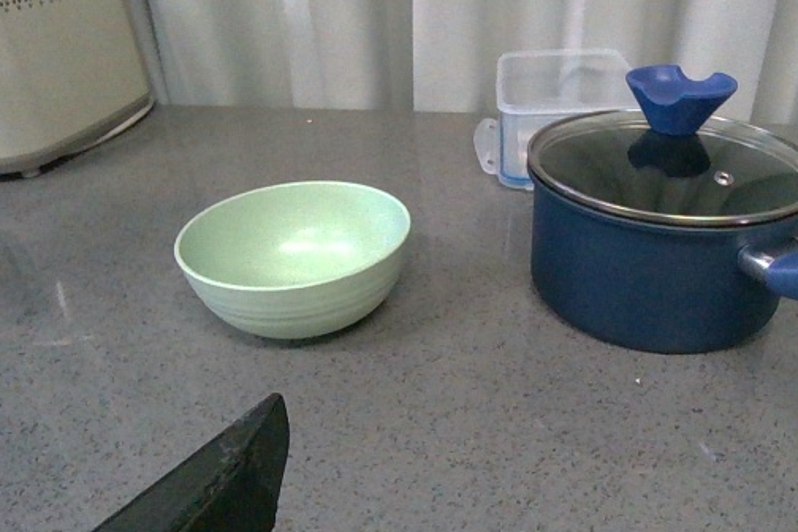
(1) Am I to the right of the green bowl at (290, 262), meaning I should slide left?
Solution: yes
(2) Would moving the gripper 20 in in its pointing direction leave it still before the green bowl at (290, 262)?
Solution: no
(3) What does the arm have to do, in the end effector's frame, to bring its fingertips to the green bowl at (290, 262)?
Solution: 5.5 in left / 5.4 in down / 11.5 in forward
